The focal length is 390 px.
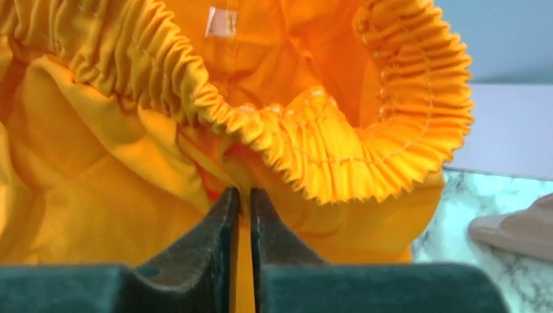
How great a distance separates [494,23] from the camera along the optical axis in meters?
0.621

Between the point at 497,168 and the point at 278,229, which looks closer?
the point at 278,229

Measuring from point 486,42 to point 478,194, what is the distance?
0.277 metres

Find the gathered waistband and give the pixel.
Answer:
(311, 143)

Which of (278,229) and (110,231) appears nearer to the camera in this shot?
(278,229)

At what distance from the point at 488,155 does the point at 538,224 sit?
20.9 cm

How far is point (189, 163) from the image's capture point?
0.150m

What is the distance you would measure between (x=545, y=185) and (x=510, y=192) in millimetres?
43

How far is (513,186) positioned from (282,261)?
1.754 ft

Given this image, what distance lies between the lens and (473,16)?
0.619 meters

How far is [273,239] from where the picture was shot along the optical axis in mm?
93

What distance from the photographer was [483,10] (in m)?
0.611

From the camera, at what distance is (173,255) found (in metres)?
0.084

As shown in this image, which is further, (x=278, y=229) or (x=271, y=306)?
(x=278, y=229)

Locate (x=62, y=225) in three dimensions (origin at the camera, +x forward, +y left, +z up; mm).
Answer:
(165, 92, -30)

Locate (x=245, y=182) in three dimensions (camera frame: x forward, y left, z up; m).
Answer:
(0.155, 0.012, -0.010)

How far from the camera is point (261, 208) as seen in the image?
0.119m

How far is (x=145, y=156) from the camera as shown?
0.149 meters
